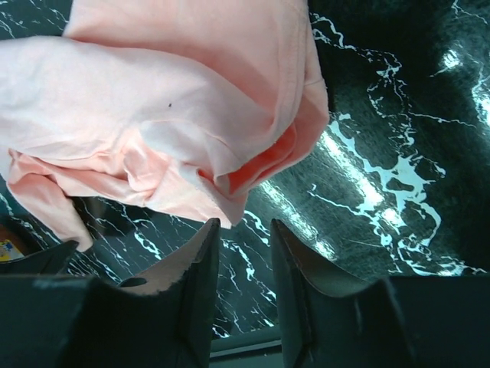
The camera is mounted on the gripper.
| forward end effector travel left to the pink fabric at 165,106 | 10.6 cm. |
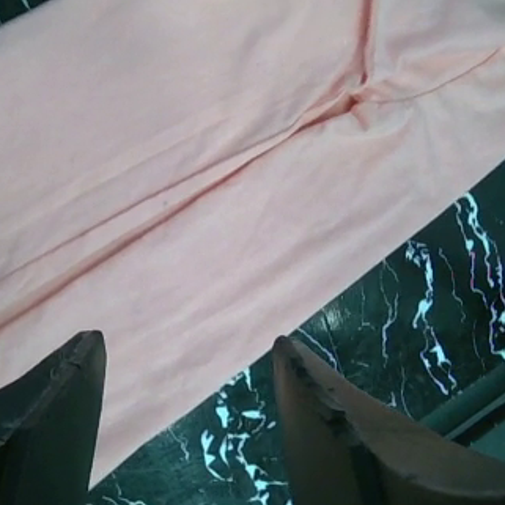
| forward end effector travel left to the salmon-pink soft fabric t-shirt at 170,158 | 18.1 cm. |
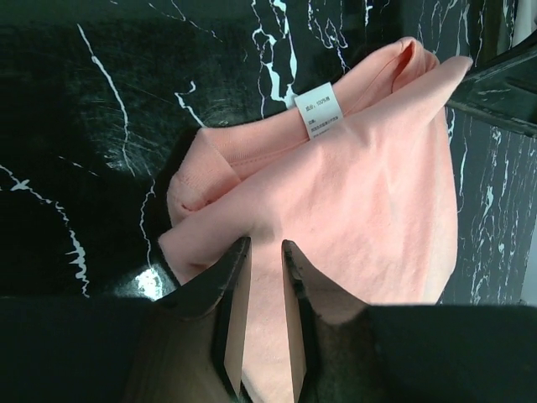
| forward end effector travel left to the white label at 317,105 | 7.6 cm. |
